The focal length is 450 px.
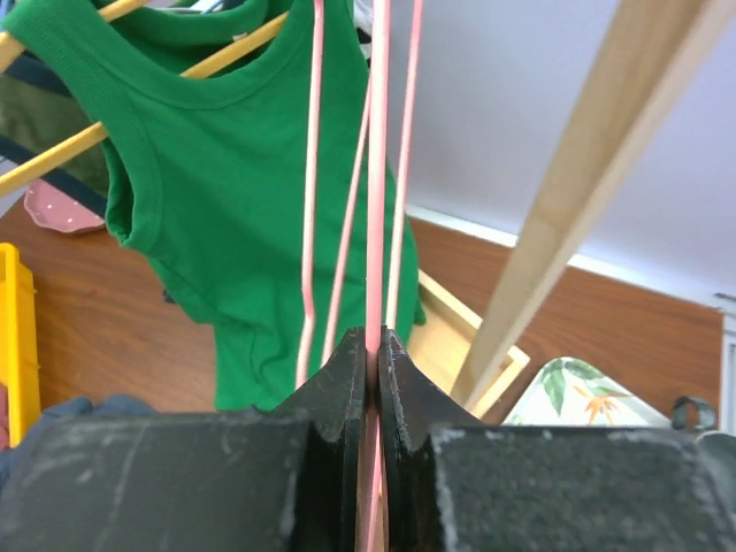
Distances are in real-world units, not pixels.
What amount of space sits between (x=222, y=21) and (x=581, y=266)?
566 mm

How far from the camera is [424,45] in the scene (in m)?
0.507

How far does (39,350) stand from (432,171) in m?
0.615

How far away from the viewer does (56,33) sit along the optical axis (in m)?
0.263

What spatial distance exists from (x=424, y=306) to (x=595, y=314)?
0.788 ft

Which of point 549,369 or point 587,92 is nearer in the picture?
point 587,92

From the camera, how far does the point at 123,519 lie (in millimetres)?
30

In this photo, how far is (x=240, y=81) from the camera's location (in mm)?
368

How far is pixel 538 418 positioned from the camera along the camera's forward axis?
0.564 metres

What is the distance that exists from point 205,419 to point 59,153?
36.2 cm

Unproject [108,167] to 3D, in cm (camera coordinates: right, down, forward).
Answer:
(-21.0, -9.1, 35.1)

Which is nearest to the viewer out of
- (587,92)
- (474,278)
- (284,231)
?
(587,92)

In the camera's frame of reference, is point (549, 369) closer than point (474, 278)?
Yes

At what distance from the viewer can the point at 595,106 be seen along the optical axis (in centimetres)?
12.3

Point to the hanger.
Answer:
(377, 138)

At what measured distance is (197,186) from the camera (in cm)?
37.5

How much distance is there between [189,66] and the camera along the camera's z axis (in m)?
0.348

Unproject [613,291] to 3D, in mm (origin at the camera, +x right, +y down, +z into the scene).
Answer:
(341, 12, 649)
